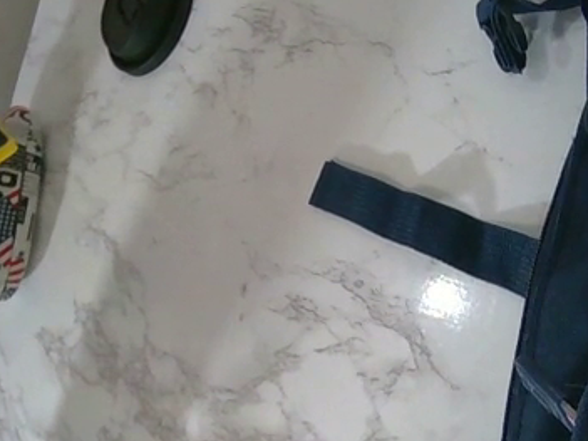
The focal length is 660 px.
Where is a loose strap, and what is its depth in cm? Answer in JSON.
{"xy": [421, 217], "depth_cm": 29.7}
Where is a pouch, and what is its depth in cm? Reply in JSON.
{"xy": [5, 210], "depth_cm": 52.4}
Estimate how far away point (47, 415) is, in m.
0.49
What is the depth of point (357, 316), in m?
0.32
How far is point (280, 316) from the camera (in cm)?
35.3
